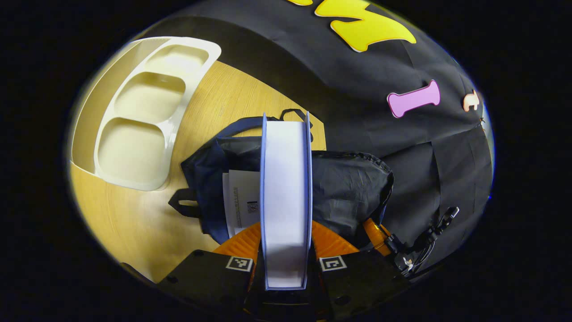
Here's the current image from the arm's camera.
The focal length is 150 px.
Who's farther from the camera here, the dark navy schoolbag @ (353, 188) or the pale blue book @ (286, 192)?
dark navy schoolbag

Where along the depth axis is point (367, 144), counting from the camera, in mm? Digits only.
683

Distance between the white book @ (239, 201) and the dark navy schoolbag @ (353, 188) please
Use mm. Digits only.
227

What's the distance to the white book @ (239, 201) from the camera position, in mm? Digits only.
253

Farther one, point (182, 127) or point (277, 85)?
point (277, 85)

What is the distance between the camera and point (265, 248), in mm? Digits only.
98

